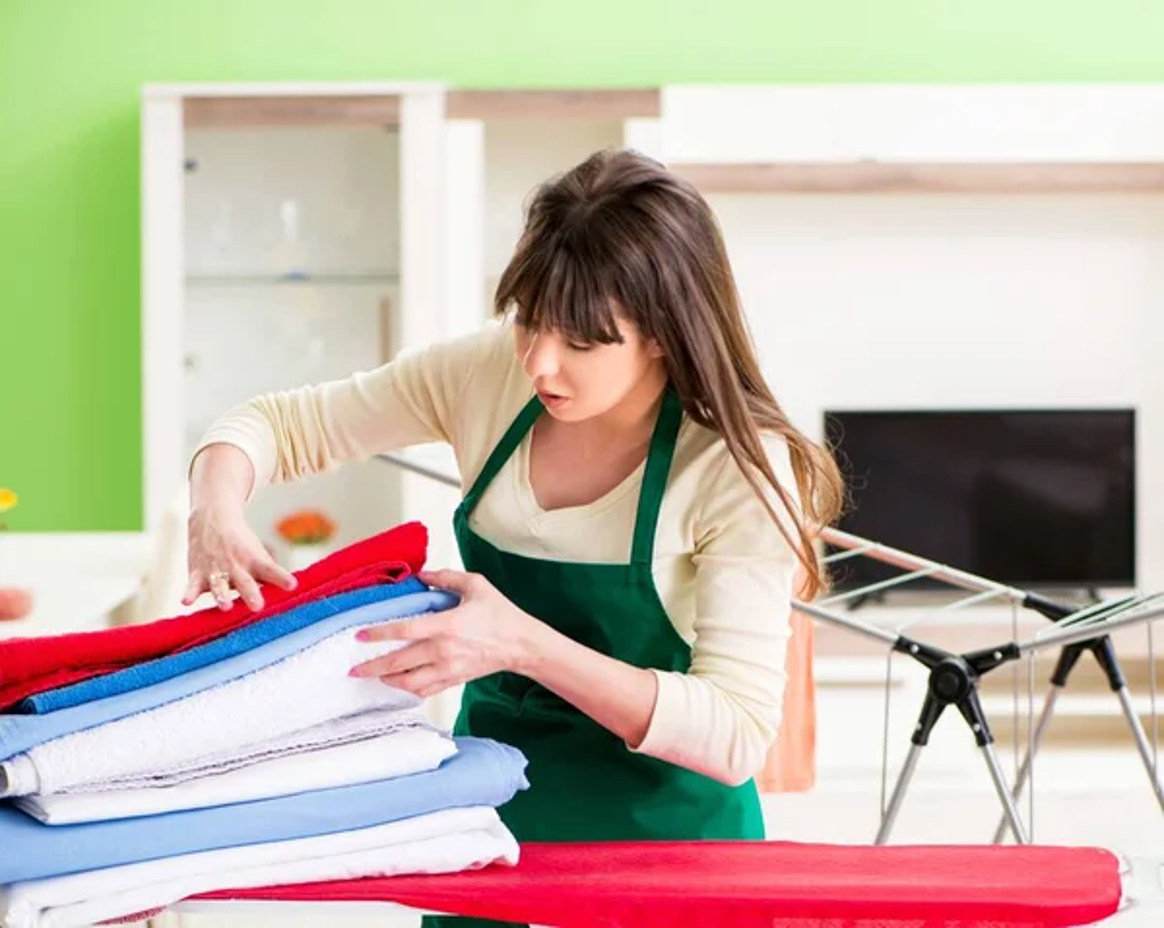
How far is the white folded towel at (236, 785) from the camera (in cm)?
197.5
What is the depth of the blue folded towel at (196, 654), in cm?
199.2
